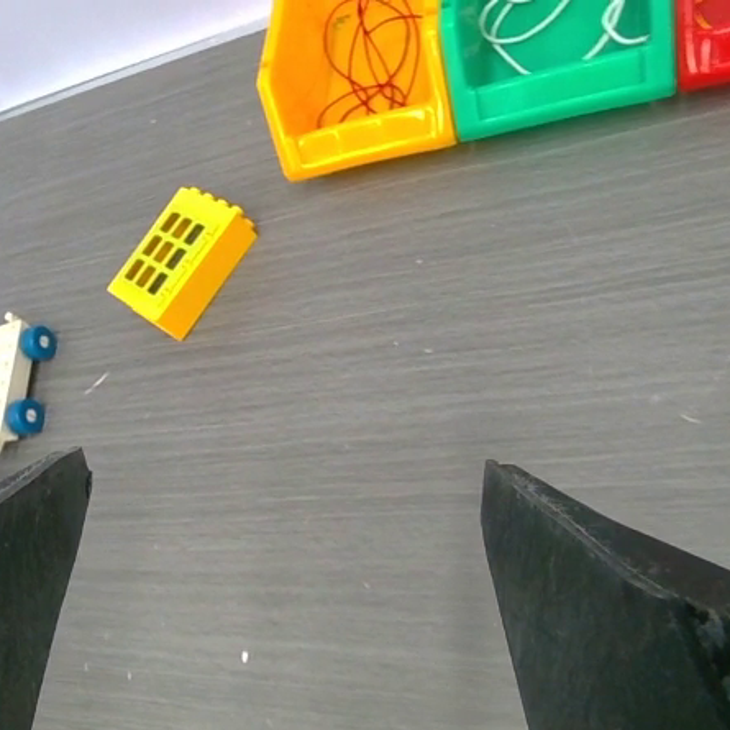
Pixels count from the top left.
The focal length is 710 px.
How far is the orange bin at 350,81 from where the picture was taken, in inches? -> 20.9 in
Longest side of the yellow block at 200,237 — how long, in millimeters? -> 99 mm
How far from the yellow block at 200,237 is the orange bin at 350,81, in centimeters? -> 16.8 cm
